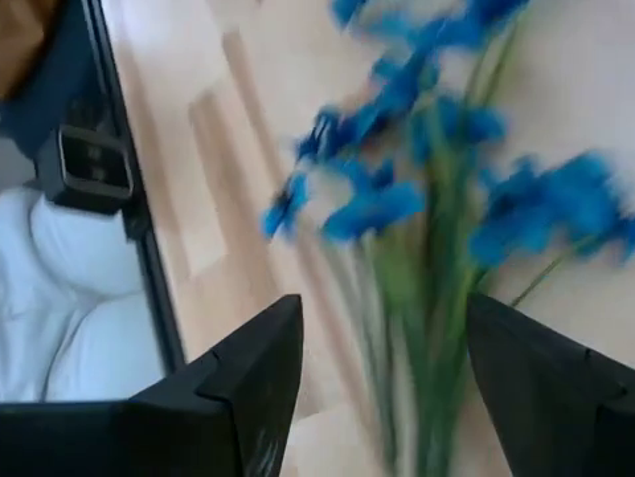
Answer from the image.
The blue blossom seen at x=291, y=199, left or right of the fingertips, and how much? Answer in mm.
It comes to 41 mm left.
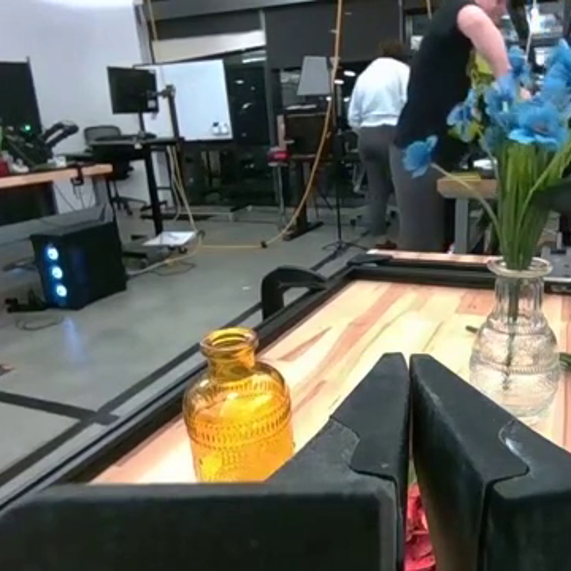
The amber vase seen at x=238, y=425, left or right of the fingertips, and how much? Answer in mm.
It comes to 79 mm left.
